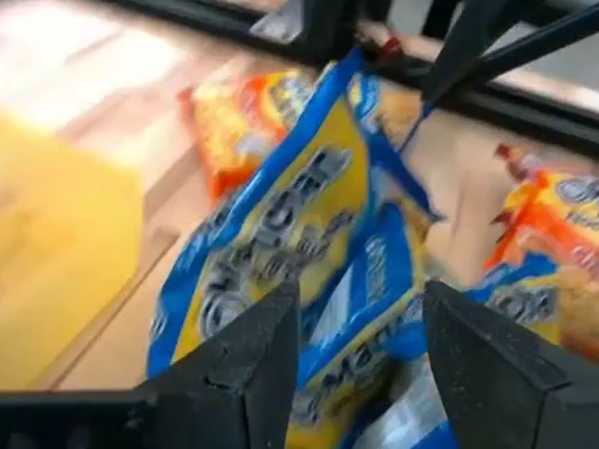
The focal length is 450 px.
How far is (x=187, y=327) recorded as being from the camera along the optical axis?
6.38 inches

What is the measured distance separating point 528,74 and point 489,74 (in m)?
0.17

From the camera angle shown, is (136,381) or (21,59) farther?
(21,59)

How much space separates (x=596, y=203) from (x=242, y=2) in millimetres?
467

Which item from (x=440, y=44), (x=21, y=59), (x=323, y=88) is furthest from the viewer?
(x=440, y=44)

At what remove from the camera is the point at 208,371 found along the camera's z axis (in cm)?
6.4

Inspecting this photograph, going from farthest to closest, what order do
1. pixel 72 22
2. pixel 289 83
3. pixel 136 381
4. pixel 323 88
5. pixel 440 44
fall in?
pixel 440 44 → pixel 72 22 → pixel 289 83 → pixel 136 381 → pixel 323 88

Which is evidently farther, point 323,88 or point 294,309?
point 323,88

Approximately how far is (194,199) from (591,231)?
272 mm

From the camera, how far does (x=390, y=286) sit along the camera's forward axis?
171 millimetres

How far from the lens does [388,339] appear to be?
0.549 ft

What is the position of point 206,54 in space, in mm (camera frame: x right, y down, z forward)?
(-100, -185, 486)

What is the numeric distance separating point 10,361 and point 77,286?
0.04 m

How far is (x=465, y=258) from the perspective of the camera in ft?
1.06

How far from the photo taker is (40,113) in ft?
1.25

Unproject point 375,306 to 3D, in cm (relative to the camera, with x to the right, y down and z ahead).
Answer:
(2.9, 3.1, 16.5)

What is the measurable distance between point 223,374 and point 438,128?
428mm

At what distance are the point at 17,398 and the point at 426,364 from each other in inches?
6.07

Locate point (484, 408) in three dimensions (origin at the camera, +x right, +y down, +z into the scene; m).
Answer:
(0.031, 0.031, 0.073)

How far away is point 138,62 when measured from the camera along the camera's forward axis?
45.5cm

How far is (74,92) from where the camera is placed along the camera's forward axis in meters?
0.41

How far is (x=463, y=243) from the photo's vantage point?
33.5 cm

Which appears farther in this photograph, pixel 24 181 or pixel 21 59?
pixel 21 59
